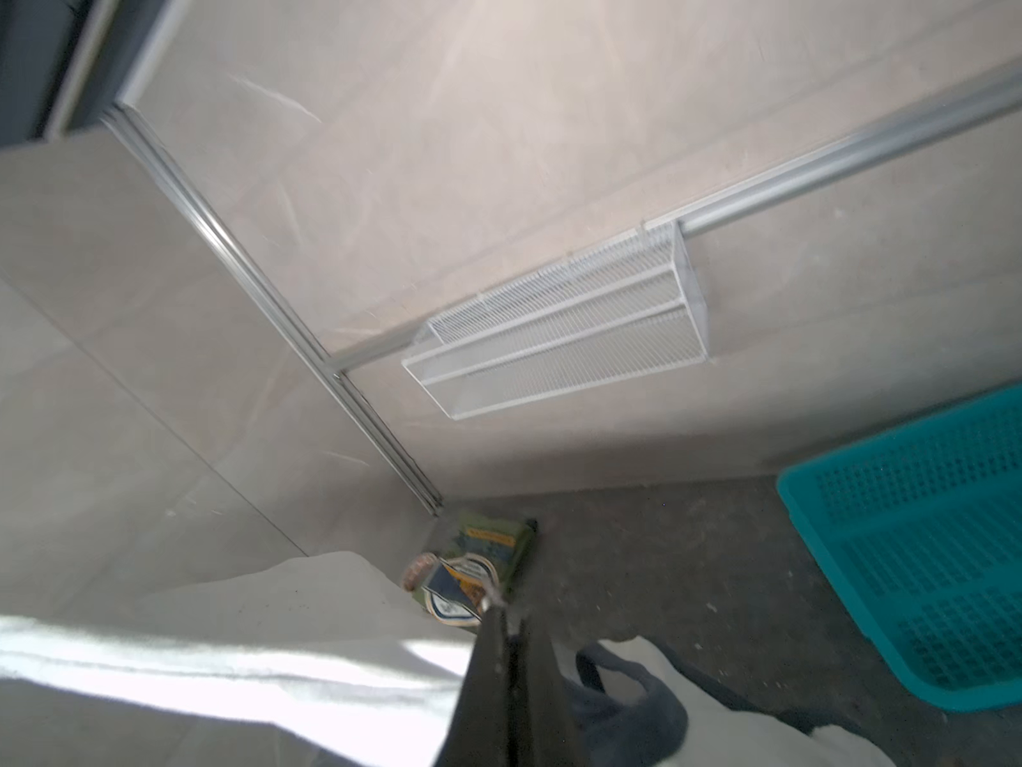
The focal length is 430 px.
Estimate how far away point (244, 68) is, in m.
0.607
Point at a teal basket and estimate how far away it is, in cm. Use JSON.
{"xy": [975, 523], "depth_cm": 51.8}
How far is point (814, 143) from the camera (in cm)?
42.8
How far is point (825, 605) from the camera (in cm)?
52.5
